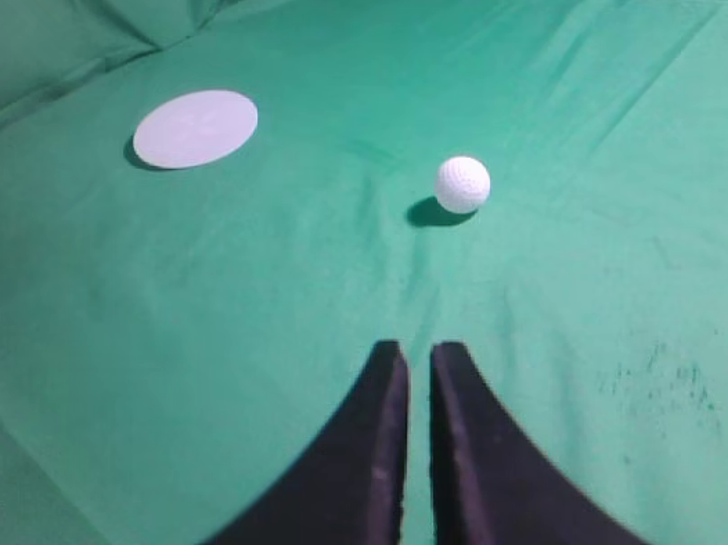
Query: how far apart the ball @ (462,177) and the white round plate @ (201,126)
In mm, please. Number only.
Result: 340
